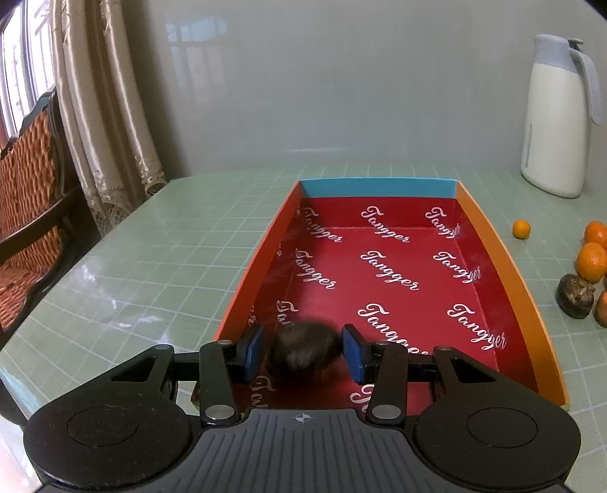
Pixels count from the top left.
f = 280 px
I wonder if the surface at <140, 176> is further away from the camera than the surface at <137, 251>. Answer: Yes.
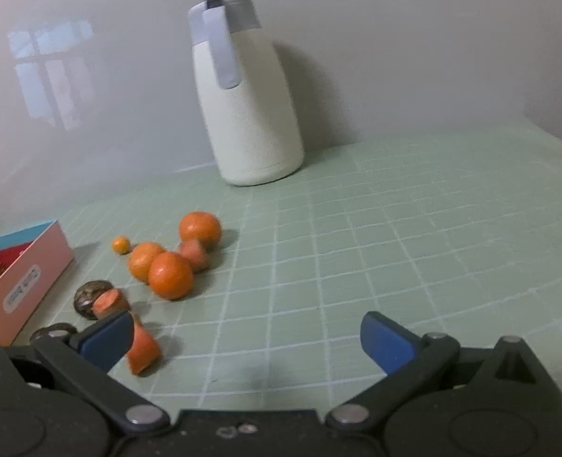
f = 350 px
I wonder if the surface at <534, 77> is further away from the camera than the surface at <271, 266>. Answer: Yes.
